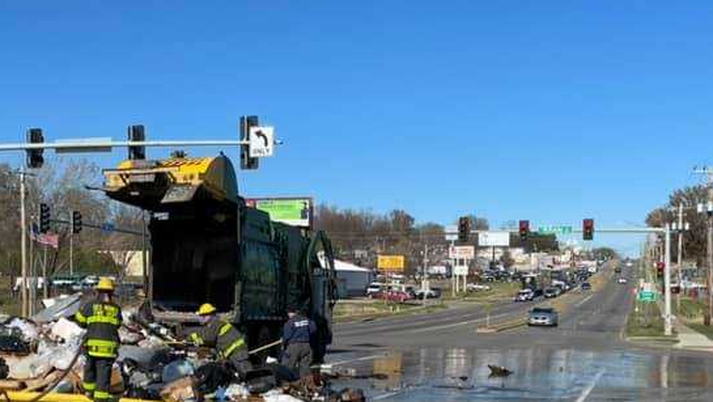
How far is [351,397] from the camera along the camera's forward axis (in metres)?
17.3

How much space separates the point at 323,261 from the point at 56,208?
46.0 metres

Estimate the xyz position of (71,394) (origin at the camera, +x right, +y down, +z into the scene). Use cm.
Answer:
(-421, 286, 1526)

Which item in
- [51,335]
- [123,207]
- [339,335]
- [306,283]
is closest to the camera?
[51,335]

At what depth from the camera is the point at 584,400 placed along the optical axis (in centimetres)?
1942

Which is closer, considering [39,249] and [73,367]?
[73,367]

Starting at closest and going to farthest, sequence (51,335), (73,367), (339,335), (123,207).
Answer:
(73,367), (51,335), (339,335), (123,207)

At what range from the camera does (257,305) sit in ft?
66.1

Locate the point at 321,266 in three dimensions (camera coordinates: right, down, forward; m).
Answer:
(-0.87, 1.61, 25.82)

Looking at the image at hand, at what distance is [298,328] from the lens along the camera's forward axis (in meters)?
18.4

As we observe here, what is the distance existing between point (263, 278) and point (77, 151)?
9511mm

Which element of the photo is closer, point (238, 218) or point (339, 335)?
point (238, 218)

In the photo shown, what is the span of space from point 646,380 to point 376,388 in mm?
7898

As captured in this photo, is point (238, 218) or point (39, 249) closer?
point (238, 218)

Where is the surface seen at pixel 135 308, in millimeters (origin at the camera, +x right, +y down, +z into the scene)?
(-4353, 2117, 20447)

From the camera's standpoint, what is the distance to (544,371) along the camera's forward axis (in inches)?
1066

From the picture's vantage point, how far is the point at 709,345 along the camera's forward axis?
45675mm

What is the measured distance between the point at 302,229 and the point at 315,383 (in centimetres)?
786

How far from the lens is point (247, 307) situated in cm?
1944

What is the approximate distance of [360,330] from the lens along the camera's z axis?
5445 cm

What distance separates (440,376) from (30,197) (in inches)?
1898

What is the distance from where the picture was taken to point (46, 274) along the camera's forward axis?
216 feet

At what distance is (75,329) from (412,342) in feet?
74.3
